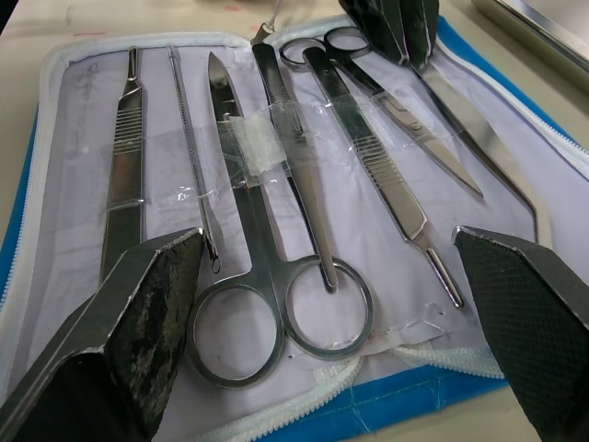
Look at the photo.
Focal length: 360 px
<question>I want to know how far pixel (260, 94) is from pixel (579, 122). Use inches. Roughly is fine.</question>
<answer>I'd say 5 in.</answer>
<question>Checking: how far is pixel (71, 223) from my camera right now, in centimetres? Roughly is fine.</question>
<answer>Roughly 10 cm from the viewpoint.</answer>
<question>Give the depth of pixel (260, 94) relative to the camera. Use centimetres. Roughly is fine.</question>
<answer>Close to 14 cm.</answer>
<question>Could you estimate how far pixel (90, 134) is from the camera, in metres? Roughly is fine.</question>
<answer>Its depth is about 0.13 m.</answer>
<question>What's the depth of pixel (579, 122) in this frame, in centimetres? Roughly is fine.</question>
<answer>Depth: 14 cm.</answer>
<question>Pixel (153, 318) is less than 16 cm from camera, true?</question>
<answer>yes</answer>
